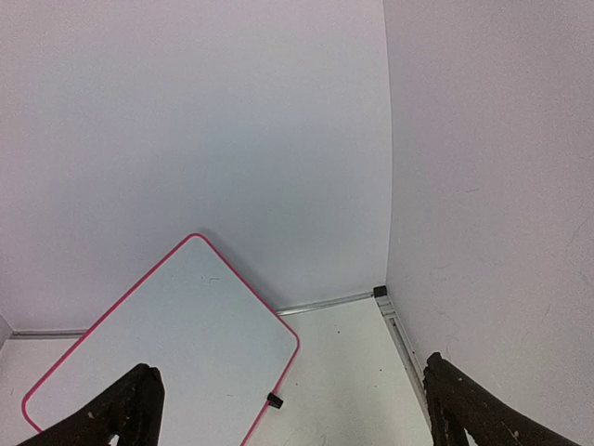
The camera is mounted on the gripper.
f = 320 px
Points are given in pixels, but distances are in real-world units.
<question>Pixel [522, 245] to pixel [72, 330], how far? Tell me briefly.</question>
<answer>The distance of pixel [522, 245] from pixel [72, 330] is about 99.9 centimeters.</answer>
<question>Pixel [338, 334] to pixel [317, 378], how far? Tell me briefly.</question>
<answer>The distance of pixel [338, 334] from pixel [317, 378] is about 11.3 centimeters.</answer>
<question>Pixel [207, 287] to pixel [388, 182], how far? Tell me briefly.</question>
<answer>The distance of pixel [207, 287] from pixel [388, 182] is about 38.3 centimeters.</answer>
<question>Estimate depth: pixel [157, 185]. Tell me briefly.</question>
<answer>Pixel [157, 185] appears at a camera distance of 55.0 centimeters.</answer>
